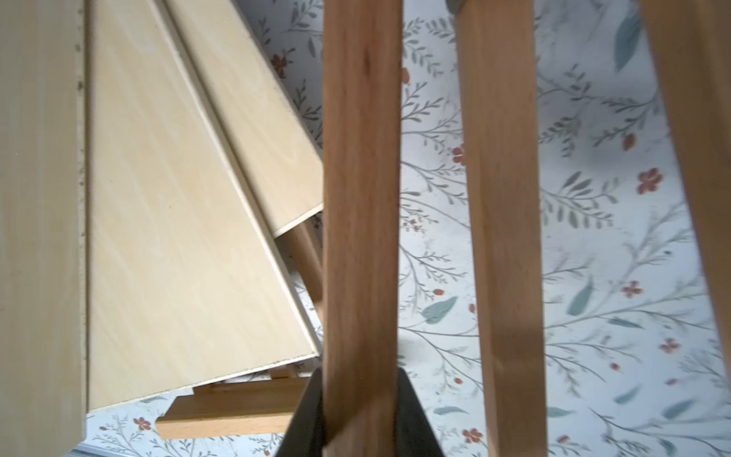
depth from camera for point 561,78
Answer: 18.4 centimetres
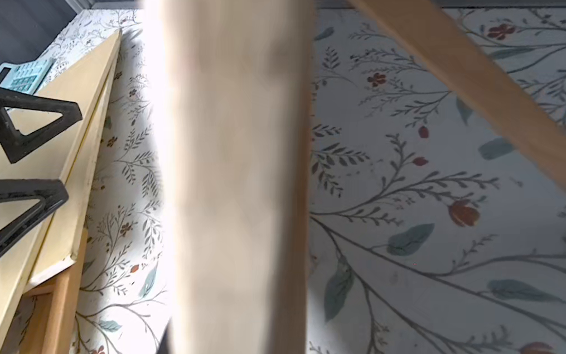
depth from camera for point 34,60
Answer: 79.1 centimetres
